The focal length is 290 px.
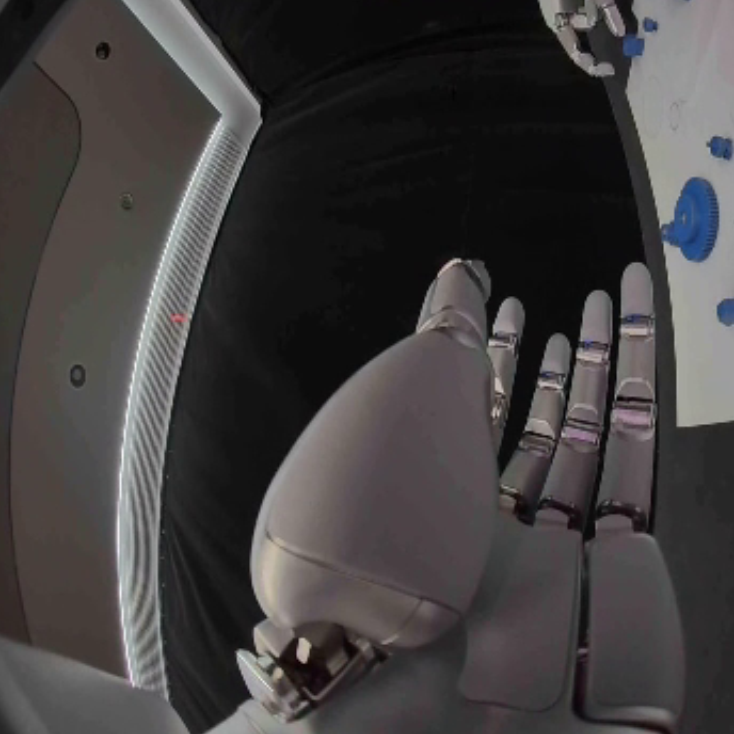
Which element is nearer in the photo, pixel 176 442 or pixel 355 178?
pixel 355 178

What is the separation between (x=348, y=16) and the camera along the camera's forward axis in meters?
0.868

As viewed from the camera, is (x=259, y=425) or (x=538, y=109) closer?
(x=538, y=109)

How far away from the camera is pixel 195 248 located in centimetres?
122.1

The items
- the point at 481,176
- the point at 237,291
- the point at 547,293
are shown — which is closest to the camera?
the point at 547,293

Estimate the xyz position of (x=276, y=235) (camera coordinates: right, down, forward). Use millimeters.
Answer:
(-338, -368, 1003)

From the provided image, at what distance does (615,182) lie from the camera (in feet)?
1.467

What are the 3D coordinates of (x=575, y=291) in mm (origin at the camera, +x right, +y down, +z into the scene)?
(409, -117, 474)

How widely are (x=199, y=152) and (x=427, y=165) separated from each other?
3.836 feet

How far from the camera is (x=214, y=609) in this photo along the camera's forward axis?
35.33 inches

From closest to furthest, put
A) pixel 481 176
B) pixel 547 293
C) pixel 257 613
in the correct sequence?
pixel 547 293 → pixel 481 176 → pixel 257 613

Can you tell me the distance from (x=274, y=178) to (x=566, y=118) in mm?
1085

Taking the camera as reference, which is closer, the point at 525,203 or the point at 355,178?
the point at 525,203

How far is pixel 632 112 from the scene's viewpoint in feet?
0.641

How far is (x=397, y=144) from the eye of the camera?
0.790m

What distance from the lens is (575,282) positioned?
0.477 meters

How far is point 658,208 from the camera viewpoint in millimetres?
173

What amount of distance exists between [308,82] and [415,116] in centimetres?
79.9

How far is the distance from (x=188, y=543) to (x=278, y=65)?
5.822 feet

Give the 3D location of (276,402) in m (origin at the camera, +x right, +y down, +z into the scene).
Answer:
(-0.266, 0.084, 0.849)

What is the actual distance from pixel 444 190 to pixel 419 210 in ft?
0.256

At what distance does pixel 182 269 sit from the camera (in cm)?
119.3

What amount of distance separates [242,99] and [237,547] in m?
1.671
